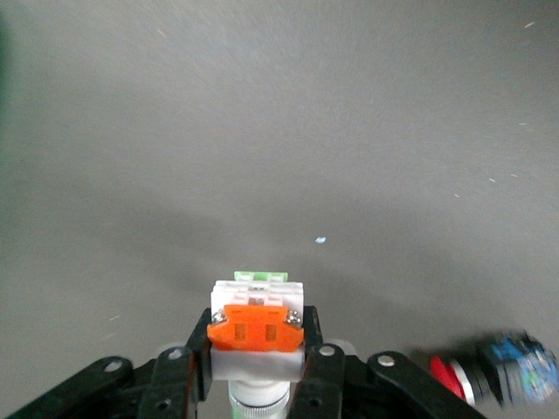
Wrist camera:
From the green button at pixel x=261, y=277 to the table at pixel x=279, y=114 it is 0.119 m.
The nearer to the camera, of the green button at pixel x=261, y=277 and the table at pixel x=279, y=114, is the green button.
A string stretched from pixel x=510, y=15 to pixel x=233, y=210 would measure 0.213 m.
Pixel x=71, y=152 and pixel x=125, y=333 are 0.151 m apart.
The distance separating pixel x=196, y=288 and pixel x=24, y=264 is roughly 0.143 m.
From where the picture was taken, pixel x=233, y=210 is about 0.247 m away.
